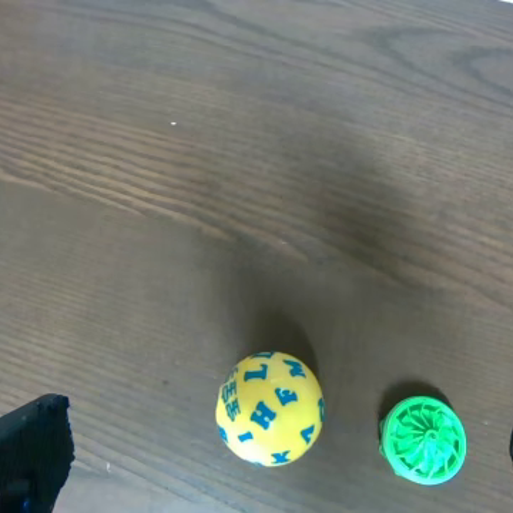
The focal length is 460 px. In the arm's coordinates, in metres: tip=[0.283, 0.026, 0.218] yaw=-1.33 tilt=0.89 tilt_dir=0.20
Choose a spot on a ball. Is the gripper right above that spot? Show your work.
Ball: at (271, 398)
Going straight down, the gripper lands at: (265, 451)
Error right in the picture ≈ 0.002 m
Error up in the picture ≈ 0.026 m
Picture right, in the arm's axes = (cos(yaw), sin(yaw)) = (cos(-1.33), sin(-1.33)) = (0.238, -0.971)
Picture up, in the arm's axes = (-sin(yaw), cos(yaw)) = (0.971, 0.238)
Move = error right × picture right + error up × picture up = 0.002 × (0.238, -0.971) + 0.026 × (0.971, 0.238) = (0.026, 0.004) m
New position = tip + move = (0.283, 0.026) + (0.026, 0.004) = (0.309, 0.030) m
Length of the move = √(0.026² + 0.004²) = 0.026 m
Lined up (within 0.02 m)? 0.026 ≥ 0.02, so no
